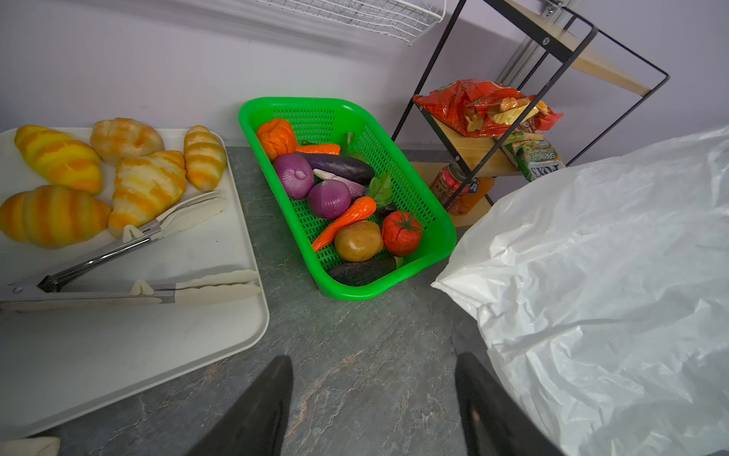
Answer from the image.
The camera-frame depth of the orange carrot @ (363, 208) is 44.5cm.
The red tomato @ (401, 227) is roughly 6.9cm across.
